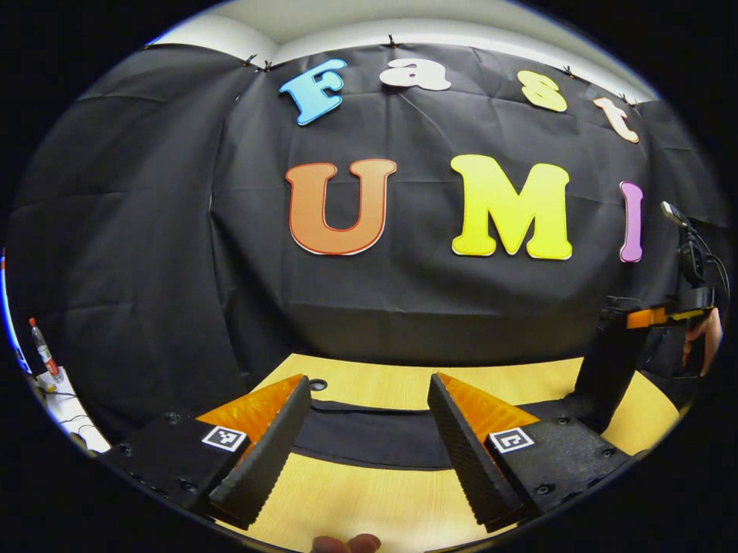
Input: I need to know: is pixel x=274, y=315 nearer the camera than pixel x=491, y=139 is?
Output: No
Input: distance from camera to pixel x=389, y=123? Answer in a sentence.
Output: Looking through the camera, pixel x=389, y=123 is about 61.8 cm away.
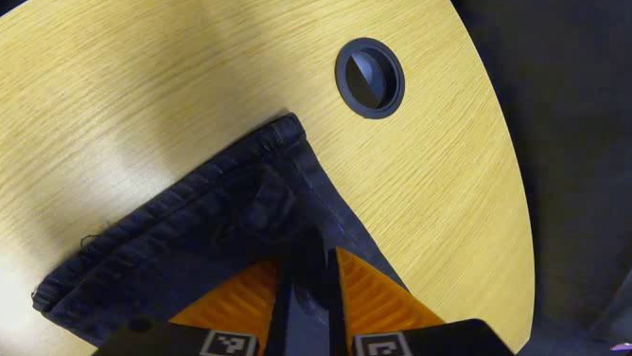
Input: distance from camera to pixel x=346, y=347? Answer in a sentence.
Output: Looking through the camera, pixel x=346, y=347 is about 7.5 cm away.
